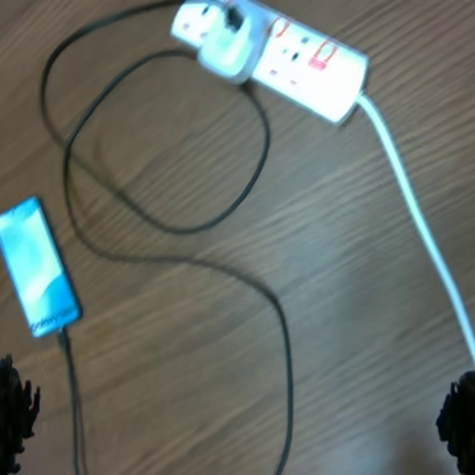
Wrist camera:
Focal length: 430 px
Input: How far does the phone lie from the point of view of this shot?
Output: 514 millimeters
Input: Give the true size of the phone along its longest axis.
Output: 157 millimeters
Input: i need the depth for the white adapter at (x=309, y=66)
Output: 400 millimeters
